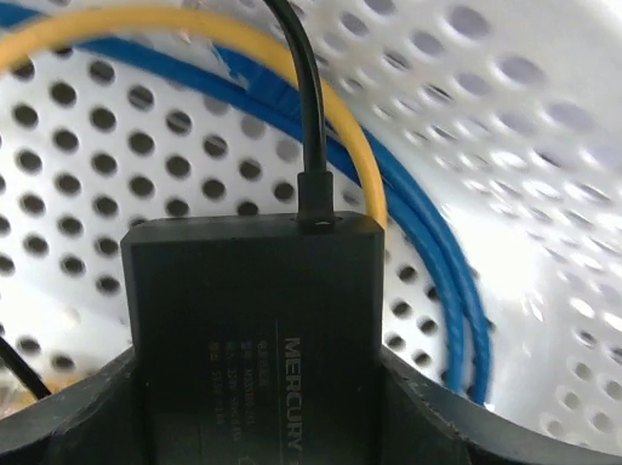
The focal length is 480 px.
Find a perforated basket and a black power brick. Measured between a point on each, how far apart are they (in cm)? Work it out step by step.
Perforated basket: pixel (566, 136), depth: about 8.4 cm
Black power brick: pixel (251, 305), depth: about 10.5 cm
Offset in the image plane: about 6.5 cm
Depth offset = 10.5 - 8.4 = 2.1 cm
Distance = sqrt(offset in the image plane^2 + depth offset^2) = sqrt(6.5^2 + 2.1^2) = 6.8 cm
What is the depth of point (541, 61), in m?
0.070
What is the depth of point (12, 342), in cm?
14.9
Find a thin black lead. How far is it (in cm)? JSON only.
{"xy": [306, 99], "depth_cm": 10.7}
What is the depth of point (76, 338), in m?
0.150
